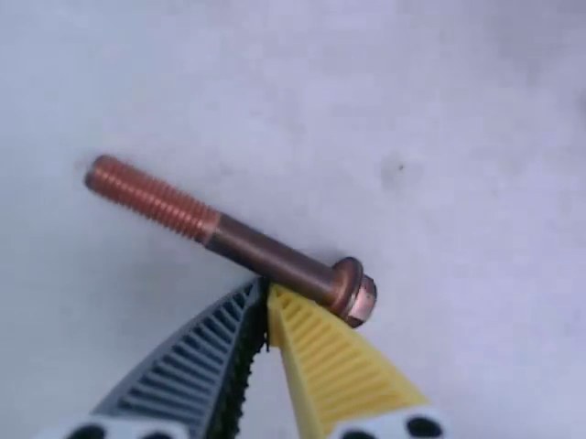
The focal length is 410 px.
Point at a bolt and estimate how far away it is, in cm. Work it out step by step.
Location: (229, 239)
Edge pixels: (96, 158), (373, 303)
Size in pixels = √((373 - 96)² + (303 - 158)²) = 313 px
True size ≈ 8.7 cm
Distance = focal length × true size / size in pixels = 410 × 8.7 / 313 = 11.4 cm
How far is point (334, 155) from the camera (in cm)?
11.4
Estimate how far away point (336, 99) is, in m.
0.105
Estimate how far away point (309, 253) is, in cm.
13.1
